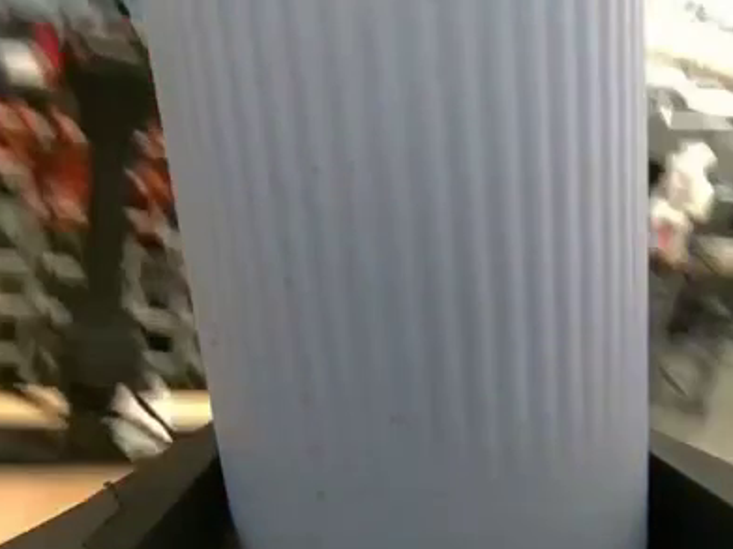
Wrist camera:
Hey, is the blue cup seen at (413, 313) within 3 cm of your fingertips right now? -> no
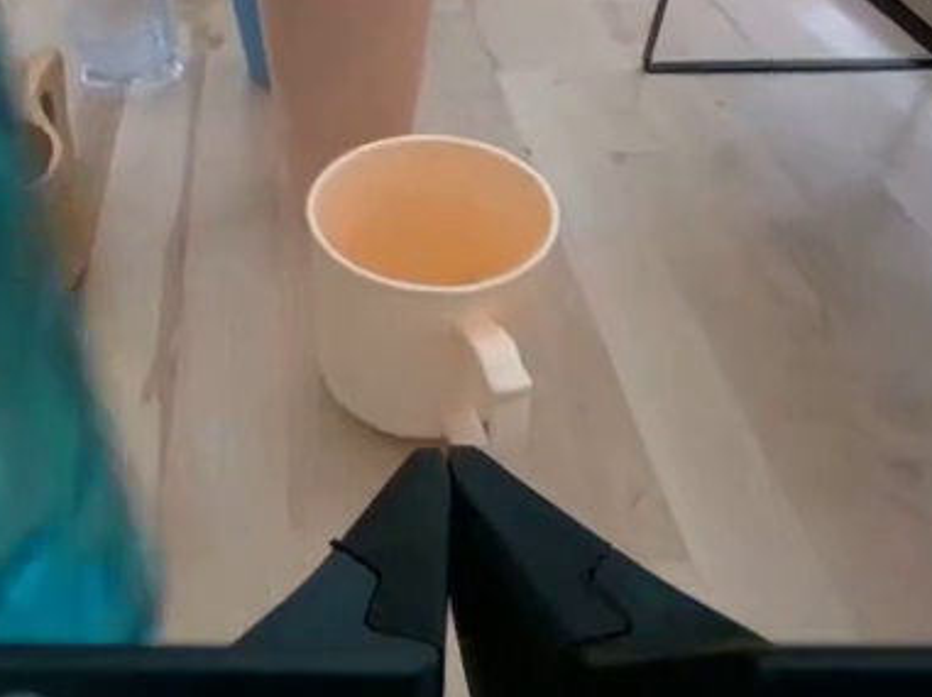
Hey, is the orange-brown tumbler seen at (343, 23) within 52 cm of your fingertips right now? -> yes
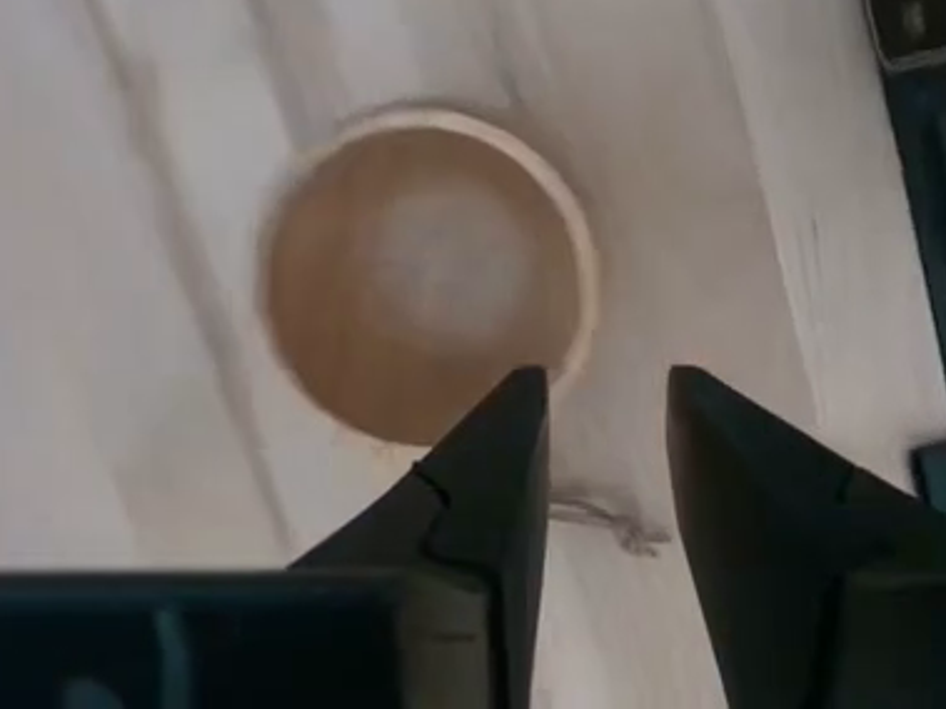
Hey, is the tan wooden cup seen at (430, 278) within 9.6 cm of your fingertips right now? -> no
